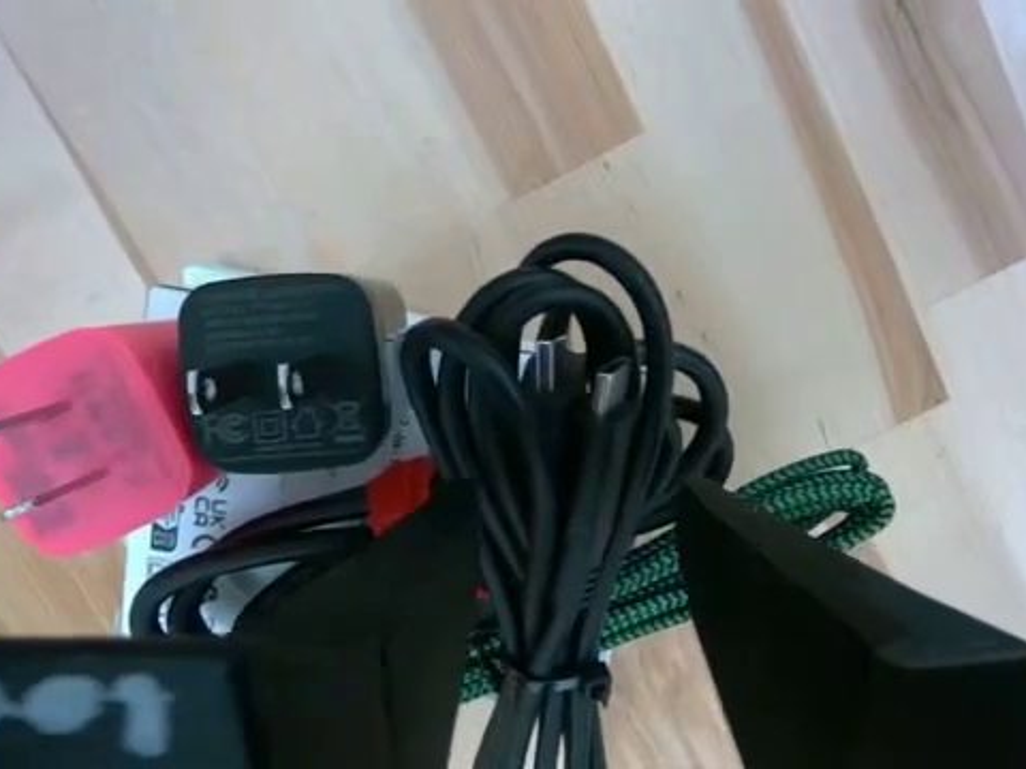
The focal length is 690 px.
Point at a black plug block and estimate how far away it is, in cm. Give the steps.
Position in the image: (283, 332)
Endpoints: (187, 373), (383, 373)
Apparent size = 383 - 187 = 196 px
Real size ≈ 3.1 cm
Distance from the camera = focal length * real size / apparent size = 690 * 3.1 / 196 = 10.9 cm
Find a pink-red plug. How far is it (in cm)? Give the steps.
Position in the image: (73, 419)
Endpoints: (46, 342), (138, 526)
Apparent size = sqrt((138 - 46)^2 + (526 - 342)^2) = 206 px
Real size ≈ 3.3 cm
Distance from the camera = focal length * real size / apparent size = 690 * 3.3 / 206 = 11.1 cm
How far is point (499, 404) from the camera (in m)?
0.102
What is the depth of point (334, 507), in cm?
13.9
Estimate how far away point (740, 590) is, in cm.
8.2
